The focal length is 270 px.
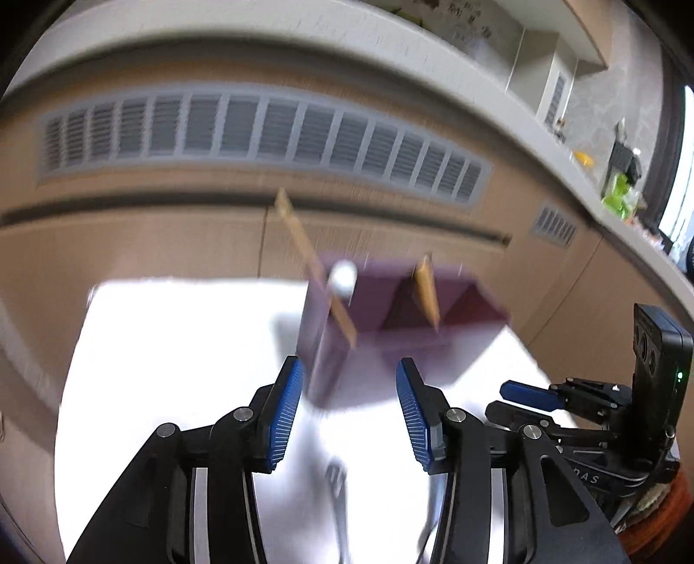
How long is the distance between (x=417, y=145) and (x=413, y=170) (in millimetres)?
32

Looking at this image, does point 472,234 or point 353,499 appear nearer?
point 353,499

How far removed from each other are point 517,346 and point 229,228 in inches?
17.77

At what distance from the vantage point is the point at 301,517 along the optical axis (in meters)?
0.139

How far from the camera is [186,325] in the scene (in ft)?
0.779

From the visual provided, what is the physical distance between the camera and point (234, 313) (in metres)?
0.272

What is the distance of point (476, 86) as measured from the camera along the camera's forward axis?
21.0 cm

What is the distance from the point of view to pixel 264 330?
0.267 m

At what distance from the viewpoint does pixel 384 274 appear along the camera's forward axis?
0.759 feet

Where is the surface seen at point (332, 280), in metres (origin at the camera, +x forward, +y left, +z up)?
(0.196, 0.012, 0.009)

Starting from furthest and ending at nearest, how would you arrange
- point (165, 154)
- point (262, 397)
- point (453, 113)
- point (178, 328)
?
point (453, 113) > point (178, 328) > point (165, 154) > point (262, 397)

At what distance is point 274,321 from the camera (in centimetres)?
28.2

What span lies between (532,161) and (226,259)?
1.628 feet

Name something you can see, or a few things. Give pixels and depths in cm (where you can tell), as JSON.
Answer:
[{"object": "wider wooden handle", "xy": [427, 294], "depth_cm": 23.5}, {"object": "long wooden stick", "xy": [311, 259], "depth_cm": 19.5}, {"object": "purple organizer box", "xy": [390, 329]}, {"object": "blurry grey fork", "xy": [341, 480], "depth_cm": 17.0}, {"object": "white tabletop", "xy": [172, 347], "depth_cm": 21.2}]

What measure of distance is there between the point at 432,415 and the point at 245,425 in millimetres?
59

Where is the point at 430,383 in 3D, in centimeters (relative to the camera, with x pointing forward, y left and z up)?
(24.6, -8.1, -8.9)

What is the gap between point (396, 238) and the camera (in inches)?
14.01

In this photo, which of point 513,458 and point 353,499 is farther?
point 353,499
